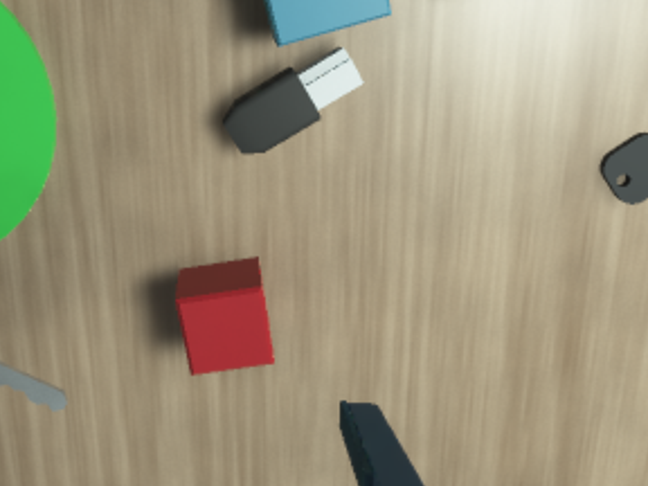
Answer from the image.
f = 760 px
> Can you tell if the plug at pixel column 289, row 102 is more than 300 mm away from the camera?
no
> Looking at this photo, what's the depth of pixel column 300, row 113?
218 mm
> Of the block at pixel column 223, row 316 and pixel column 426, row 376, which is a longer way from the camera?
pixel column 426, row 376
> what is distance of pixel column 57, row 160 to the camera
224 mm
> Compute the depth of pixel column 118, row 325 in camera coordinates.
246 mm
